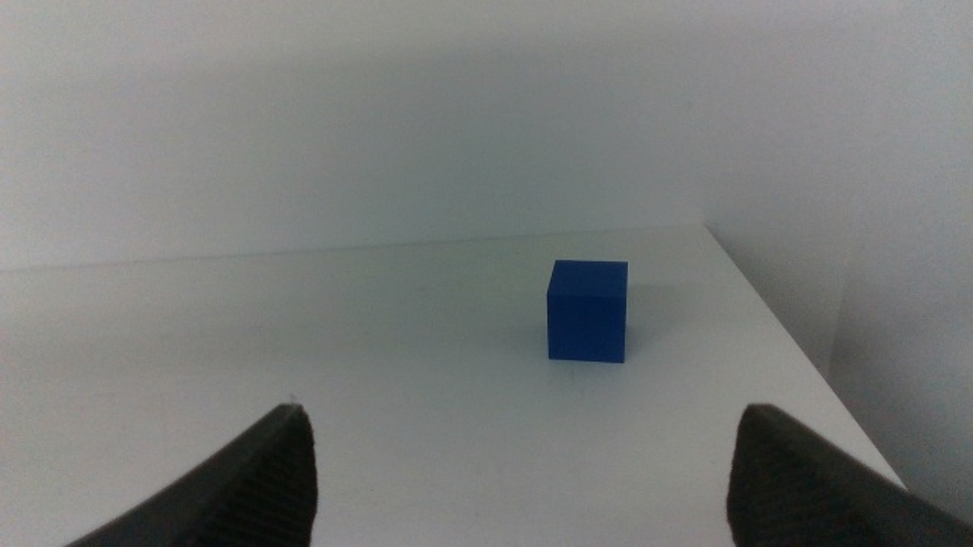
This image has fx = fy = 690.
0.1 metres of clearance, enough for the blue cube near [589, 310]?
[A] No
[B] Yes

B

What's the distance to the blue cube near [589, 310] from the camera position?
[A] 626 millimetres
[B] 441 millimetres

B

